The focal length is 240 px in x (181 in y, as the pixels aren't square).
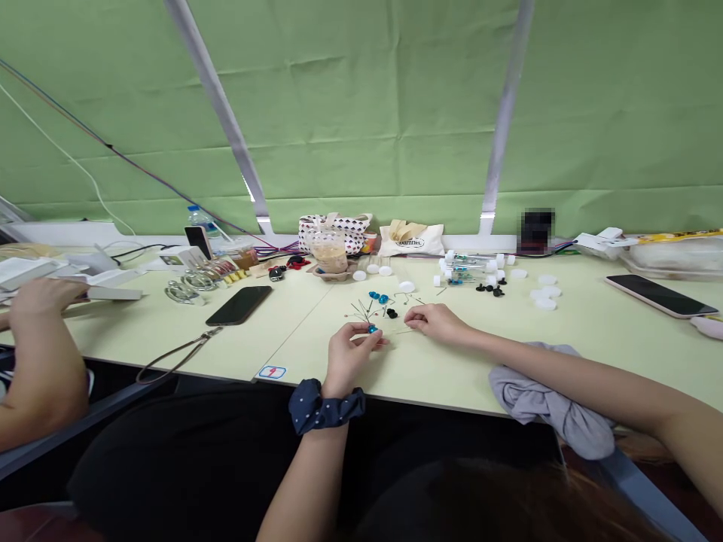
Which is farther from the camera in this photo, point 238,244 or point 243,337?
point 238,244

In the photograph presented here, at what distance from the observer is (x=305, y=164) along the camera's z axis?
718 mm

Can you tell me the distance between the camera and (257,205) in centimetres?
93.8

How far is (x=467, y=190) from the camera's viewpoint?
626 mm

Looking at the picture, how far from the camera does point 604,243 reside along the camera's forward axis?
50.2 centimetres

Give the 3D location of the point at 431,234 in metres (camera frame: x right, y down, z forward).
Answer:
(0.212, -0.145, 0.698)

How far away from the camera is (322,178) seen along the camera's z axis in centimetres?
73.2

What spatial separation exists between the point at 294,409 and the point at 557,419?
11.79 inches

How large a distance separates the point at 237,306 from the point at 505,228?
0.763 meters

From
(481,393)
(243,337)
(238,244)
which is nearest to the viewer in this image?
(481,393)

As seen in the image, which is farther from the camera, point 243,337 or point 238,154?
point 238,154

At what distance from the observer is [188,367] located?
0.444m

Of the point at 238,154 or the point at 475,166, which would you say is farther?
the point at 238,154

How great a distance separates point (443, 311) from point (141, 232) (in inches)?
51.14

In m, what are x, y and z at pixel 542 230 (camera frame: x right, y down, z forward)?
(0.517, -0.154, 0.626)

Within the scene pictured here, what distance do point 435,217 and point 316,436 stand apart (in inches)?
27.15

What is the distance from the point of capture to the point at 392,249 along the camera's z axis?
2.443ft

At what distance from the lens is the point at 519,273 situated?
551 millimetres

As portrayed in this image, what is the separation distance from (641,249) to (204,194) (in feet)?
4.178

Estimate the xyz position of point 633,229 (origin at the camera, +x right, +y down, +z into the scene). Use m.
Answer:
(0.742, -0.150, 0.568)

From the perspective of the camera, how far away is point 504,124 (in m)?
0.559

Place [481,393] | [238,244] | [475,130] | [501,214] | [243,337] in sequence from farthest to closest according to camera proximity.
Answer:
[238,244] > [501,214] > [475,130] > [243,337] > [481,393]

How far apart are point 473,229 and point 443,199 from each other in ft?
0.483
